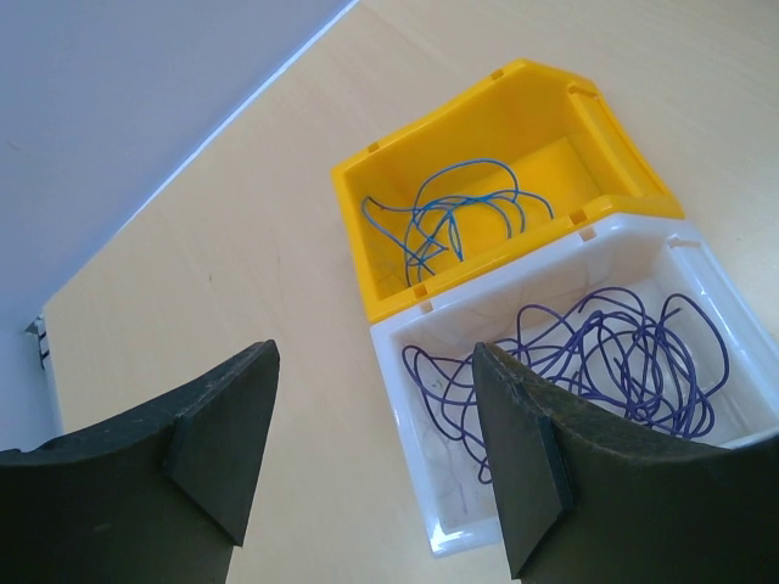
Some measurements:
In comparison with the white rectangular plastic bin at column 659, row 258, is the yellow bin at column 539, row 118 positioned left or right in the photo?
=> Left.
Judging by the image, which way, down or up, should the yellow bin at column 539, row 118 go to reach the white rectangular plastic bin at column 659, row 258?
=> Down.
